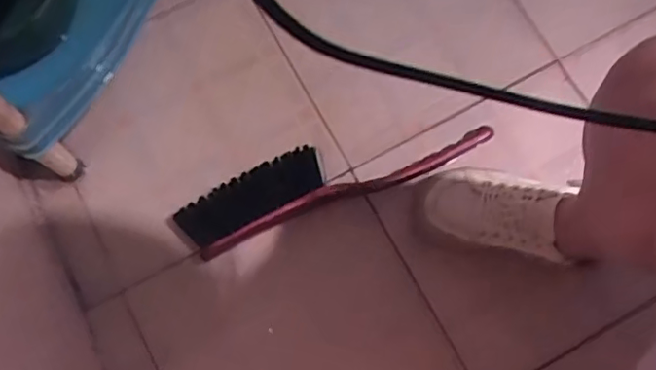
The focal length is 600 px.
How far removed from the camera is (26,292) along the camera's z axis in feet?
2.000

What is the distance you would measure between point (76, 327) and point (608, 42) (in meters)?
0.700

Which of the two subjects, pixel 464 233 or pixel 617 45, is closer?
pixel 464 233

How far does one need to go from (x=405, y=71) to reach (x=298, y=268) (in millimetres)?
457

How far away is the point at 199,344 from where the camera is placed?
2.188ft

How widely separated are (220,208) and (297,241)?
95mm

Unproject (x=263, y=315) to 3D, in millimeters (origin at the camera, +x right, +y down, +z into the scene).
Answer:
(-71, 145, 667)

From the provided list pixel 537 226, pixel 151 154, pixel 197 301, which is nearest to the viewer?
pixel 537 226

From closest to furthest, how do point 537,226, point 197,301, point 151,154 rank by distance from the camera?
1. point 537,226
2. point 197,301
3. point 151,154

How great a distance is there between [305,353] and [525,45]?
494mm

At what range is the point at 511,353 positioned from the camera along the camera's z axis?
2.197 ft

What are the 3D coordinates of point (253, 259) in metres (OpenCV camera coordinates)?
(-0.083, 0.083, 0.675)

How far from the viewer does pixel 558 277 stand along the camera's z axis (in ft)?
2.261

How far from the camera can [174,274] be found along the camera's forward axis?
69.2 cm

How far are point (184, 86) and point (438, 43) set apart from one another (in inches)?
13.34

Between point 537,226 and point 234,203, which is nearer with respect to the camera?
point 537,226

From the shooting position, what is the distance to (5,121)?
1.809ft

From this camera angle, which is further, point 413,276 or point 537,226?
point 413,276

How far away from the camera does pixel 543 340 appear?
2.205 feet

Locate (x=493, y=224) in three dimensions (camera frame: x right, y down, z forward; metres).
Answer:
(0.177, 0.042, 0.645)

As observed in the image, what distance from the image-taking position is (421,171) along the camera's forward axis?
703 millimetres

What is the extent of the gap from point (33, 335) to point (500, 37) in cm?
62.0

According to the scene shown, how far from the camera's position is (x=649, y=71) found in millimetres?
302
